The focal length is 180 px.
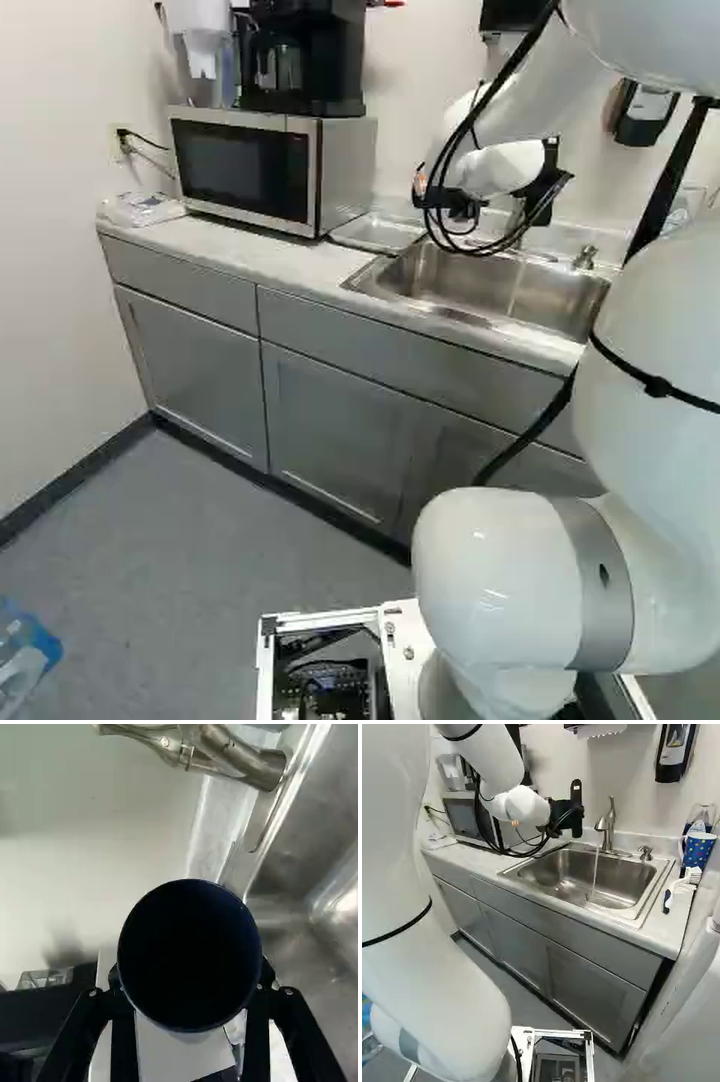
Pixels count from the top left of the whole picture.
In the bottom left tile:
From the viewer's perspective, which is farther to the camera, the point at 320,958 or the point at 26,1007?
the point at 26,1007

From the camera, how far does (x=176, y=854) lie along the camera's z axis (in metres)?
0.461

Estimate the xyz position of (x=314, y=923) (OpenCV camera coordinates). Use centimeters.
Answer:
(31.5, 4.8, 39.3)

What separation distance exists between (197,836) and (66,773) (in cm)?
26.2

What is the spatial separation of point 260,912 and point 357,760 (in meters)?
0.280

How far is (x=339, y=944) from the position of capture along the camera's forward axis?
35.4cm

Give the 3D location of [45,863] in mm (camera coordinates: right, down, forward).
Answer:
(-291, -87, 409)

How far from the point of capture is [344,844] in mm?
319

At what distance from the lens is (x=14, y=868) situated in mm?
403

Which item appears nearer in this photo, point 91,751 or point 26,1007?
point 91,751

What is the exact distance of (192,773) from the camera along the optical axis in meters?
0.355

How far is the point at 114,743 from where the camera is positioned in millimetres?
307

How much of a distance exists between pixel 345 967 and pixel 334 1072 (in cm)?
36.8

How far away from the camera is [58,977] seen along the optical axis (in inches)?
19.63

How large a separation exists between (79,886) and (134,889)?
13.3 cm

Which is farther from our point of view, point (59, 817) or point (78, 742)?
point (59, 817)

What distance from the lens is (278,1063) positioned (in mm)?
289
